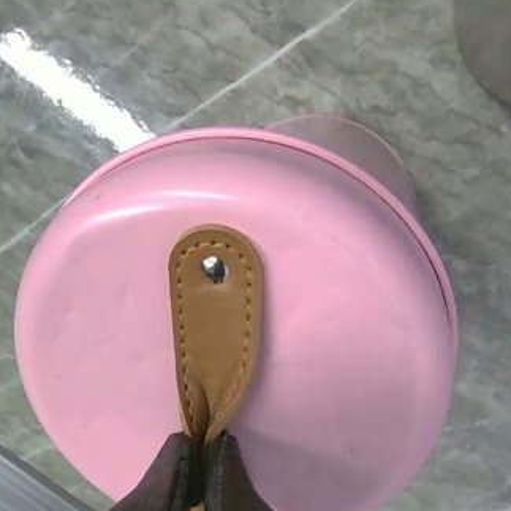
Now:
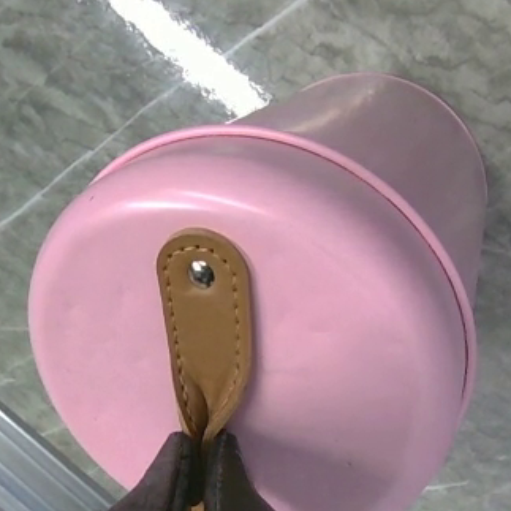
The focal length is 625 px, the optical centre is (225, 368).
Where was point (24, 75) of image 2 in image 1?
[14, 123]
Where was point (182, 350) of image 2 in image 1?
moved
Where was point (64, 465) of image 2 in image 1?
[44, 487]
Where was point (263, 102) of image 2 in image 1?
hidden
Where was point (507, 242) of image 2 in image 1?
[440, 249]
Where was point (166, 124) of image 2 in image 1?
hidden
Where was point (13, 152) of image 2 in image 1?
[1, 192]
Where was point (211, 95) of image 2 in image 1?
hidden
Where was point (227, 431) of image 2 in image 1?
moved
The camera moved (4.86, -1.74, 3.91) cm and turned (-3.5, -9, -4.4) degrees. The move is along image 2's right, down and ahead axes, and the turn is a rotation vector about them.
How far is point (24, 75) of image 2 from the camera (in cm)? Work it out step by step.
Match in image 1: (14, 123)
Lens distortion: small
With the camera's turn undone = (14, 123) rotated by (3.5, 9, 4.4) degrees = (135, 76)
Disparity in x = 135 - 24 = 111 px
Pixels from centre = 135 - 225 = -90 px
Depth = (focal length * move right - pixels from centre * move ahead) / disparity = (625 * 4.86 - (-90) * 3.91) / 111 = (3037.5 - (-351.9)) / 111 = 3389.4 / 111 = 30.5 cm
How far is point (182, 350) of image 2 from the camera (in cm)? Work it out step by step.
Match in image 1: it moved, so can't triangulate
Depth ≈ 13.5 cm
